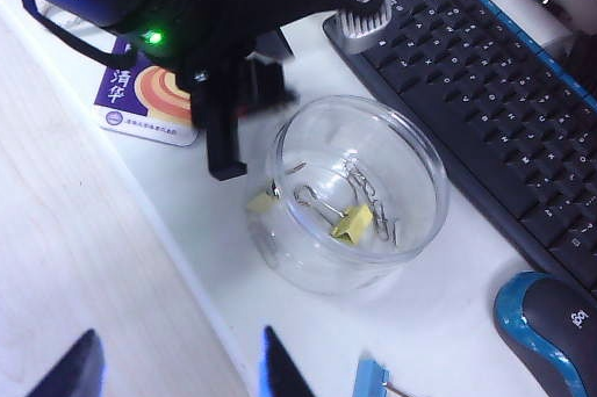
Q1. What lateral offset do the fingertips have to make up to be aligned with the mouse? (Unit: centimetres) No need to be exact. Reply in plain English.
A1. 18 centimetres right, approximately.

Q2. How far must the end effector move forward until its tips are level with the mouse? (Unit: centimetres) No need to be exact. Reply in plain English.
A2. Approx. 14 centimetres.

